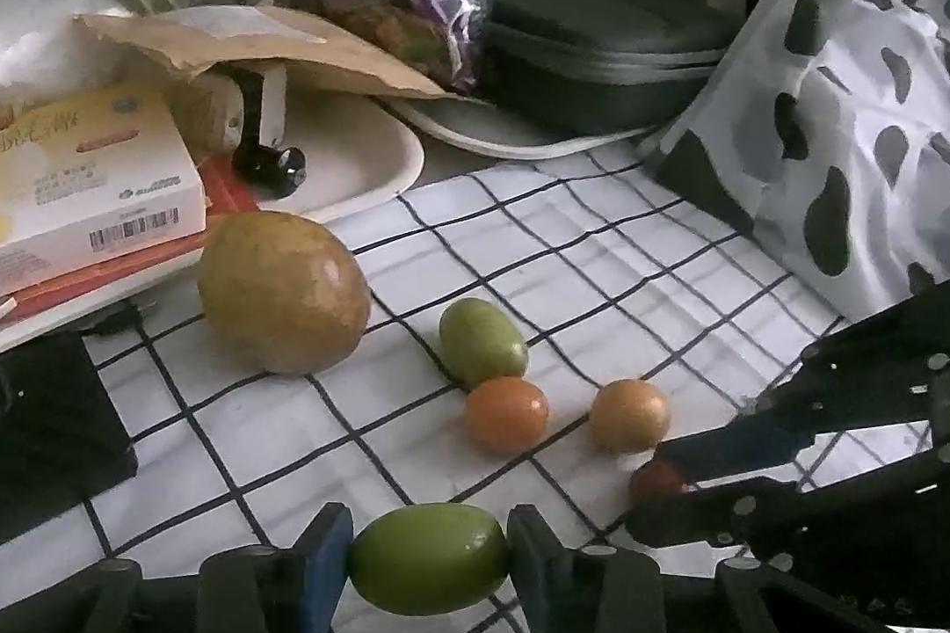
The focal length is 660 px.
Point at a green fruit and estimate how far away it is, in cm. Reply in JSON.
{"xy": [433, 556], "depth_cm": 13.8}
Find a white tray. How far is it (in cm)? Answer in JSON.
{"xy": [359, 151], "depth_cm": 33.1}
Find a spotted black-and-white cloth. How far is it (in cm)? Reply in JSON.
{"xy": [863, 127], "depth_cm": 31.3}
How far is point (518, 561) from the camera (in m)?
0.128
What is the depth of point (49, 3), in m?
0.268
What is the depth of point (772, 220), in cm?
34.1
